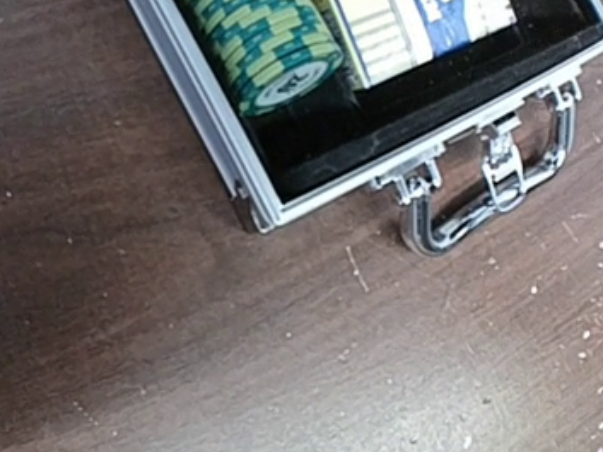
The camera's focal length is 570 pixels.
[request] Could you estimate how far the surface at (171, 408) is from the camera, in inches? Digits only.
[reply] 7.2
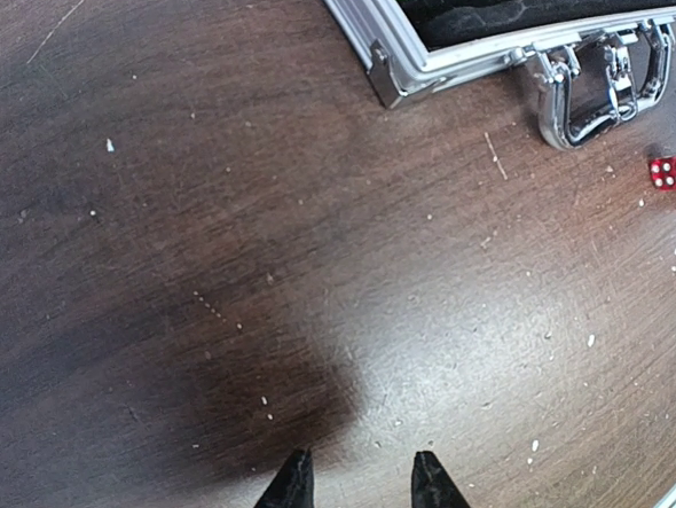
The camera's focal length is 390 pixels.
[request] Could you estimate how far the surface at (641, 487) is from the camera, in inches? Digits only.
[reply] 5.8
